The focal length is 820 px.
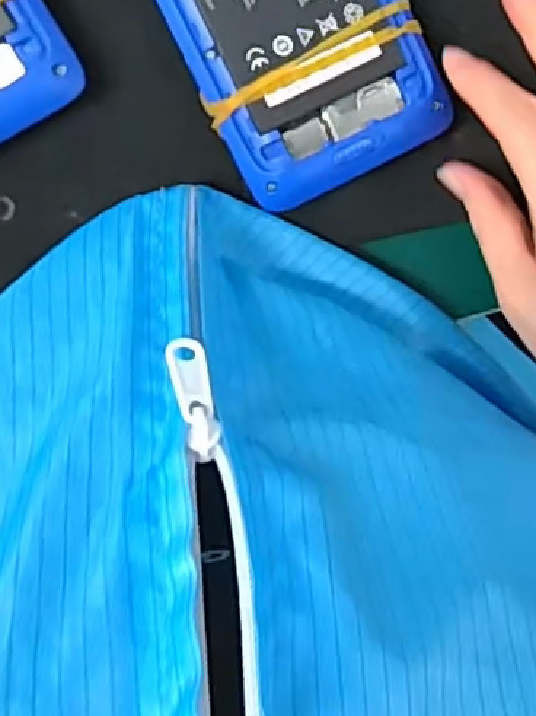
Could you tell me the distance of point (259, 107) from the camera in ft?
0.918

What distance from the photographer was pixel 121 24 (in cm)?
28.9

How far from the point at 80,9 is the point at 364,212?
0.131m

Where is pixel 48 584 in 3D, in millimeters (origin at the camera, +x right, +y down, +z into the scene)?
(-51, 51, 211)

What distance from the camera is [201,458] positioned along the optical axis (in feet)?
0.727

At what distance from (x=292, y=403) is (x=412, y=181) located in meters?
0.117

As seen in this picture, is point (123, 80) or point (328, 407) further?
point (123, 80)

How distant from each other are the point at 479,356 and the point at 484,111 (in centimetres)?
10.4

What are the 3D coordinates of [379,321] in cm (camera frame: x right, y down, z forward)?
(4.3, -1.5, 31.1)

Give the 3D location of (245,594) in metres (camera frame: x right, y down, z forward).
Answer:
(-0.004, 0.052, 0.200)

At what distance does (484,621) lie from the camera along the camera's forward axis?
8.67 inches

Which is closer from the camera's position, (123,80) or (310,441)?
(310,441)

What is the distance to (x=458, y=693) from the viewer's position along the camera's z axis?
213 mm

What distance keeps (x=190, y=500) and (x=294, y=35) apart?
0.524 feet

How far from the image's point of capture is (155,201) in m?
0.283

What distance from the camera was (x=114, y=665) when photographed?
0.202 meters

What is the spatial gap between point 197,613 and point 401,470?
2.80 inches

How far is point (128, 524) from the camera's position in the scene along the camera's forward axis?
215 mm

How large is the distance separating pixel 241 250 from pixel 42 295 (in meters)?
0.076

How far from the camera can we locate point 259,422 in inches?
9.33
